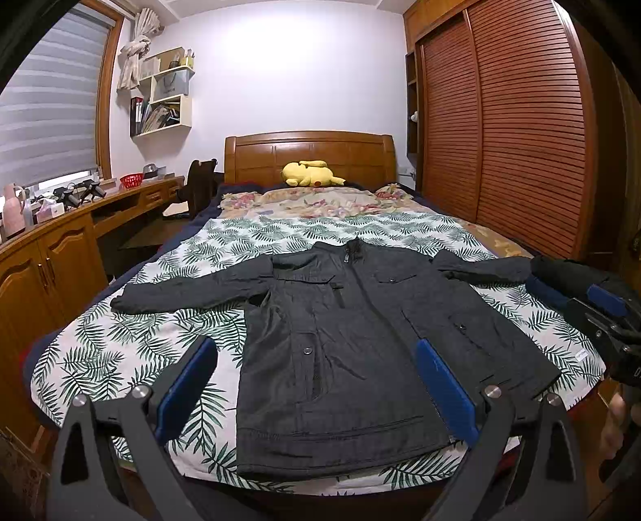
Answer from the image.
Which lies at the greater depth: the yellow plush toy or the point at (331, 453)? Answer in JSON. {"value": "yellow plush toy"}
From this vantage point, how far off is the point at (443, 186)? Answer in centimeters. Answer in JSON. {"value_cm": 149.0}
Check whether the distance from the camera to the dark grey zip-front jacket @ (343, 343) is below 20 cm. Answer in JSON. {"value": false}
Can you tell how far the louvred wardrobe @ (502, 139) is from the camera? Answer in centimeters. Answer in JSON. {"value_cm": 85.2}
